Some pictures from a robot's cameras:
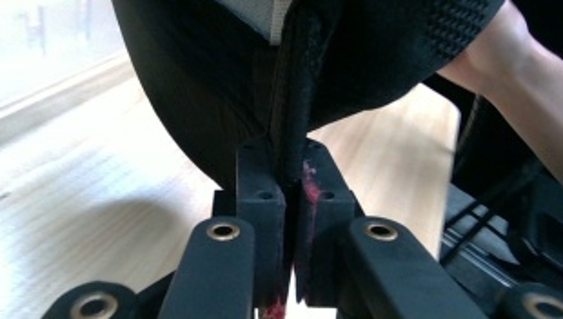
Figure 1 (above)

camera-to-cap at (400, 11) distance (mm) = 76
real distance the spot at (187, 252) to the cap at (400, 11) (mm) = 59
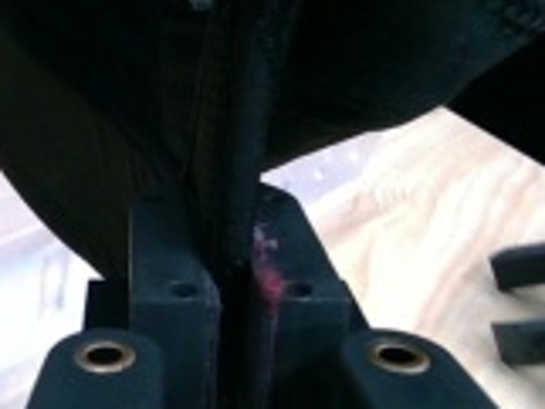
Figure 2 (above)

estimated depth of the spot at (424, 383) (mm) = 72
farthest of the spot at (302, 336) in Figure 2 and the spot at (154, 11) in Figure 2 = spot at (154, 11) in Figure 2
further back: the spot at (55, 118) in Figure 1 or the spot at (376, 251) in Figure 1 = spot at (55, 118) in Figure 1
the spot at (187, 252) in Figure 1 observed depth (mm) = 66
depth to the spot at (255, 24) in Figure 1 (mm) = 107
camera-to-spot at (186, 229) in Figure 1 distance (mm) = 241
